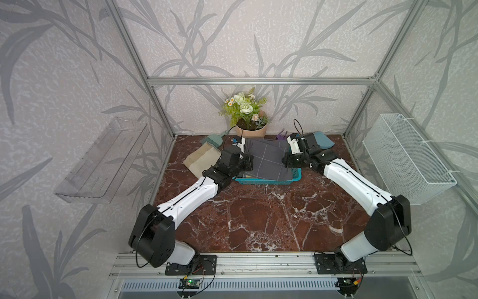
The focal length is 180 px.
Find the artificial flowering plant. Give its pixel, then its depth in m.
(243, 109), 0.913 m
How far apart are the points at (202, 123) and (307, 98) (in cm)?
68.3
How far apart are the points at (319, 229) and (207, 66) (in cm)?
95.7
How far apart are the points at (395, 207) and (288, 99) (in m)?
0.77
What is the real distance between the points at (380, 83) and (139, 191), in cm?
135.4
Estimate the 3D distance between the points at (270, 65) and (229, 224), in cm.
80.5
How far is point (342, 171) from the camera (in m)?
0.54
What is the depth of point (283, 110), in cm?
114.9
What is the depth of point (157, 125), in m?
1.11
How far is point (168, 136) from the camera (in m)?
1.24
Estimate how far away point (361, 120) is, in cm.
111.9
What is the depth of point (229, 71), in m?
0.95
